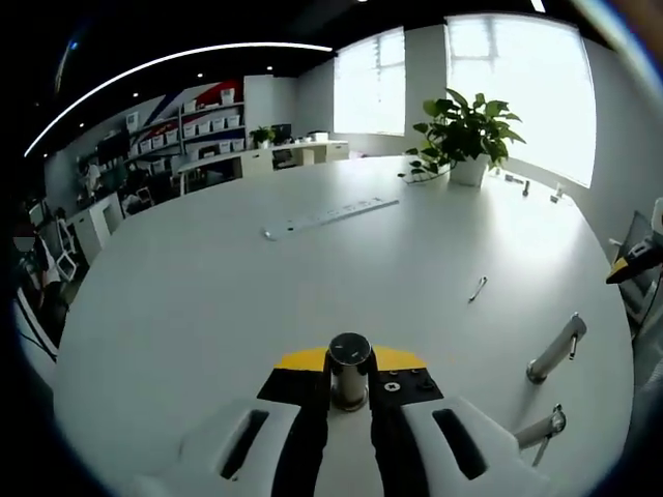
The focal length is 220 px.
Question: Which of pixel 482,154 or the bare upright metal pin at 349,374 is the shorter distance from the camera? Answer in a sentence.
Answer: Out of pixel 482,154 and the bare upright metal pin at 349,374, closest to the camera is the bare upright metal pin at 349,374.

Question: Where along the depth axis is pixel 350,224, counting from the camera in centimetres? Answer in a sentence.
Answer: The estimated depth of pixel 350,224 from the camera is 36.9 centimeters.

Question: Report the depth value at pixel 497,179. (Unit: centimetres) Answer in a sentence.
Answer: Pixel 497,179 lies at roughly 90.7 centimeters from the camera.

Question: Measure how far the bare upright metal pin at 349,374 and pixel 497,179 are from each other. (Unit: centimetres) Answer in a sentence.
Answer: Between the bare upright metal pin at 349,374 and pixel 497,179, the distance is 122.7 centimeters.

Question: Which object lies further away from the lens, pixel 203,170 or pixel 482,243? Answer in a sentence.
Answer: Between pixel 482,243 and pixel 203,170, the one that lies farther from the camera is pixel 203,170.

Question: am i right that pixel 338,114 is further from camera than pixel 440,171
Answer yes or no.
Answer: Yes

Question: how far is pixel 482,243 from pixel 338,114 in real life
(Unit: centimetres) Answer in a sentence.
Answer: Measured point to point, pixel 338,114 and pixel 482,243 are 420.9 centimeters apart.

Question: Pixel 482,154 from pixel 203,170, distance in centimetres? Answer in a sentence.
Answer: In the real scene, pixel 482,154 and pixel 203,170 are separated by 472.0 centimeters, point to point.

